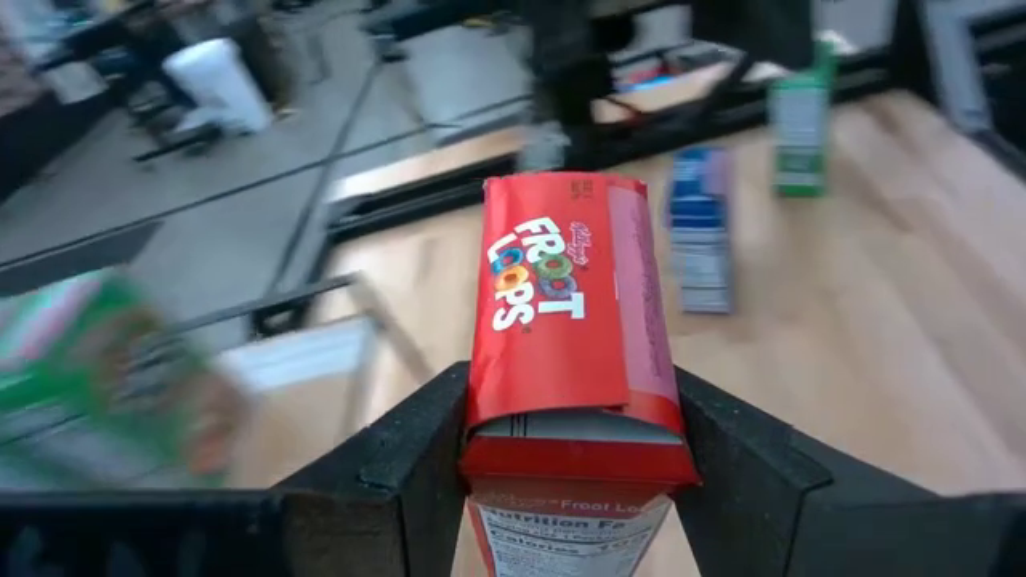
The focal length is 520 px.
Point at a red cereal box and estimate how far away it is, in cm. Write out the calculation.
Pixel: (574, 462)
Edge pixels: (470, 375), (672, 375)
Apparent span = 672 - 470 = 202 px
Actual span ≈ 3.6 cm
Distance = focal length × actual span / apparent span = 520 × 3.6 / 202 = 9.3 cm
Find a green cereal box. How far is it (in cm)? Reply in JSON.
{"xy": [122, 414], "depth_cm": 24.8}
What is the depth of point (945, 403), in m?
0.34
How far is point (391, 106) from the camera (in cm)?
342.3
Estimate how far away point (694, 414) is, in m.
0.08
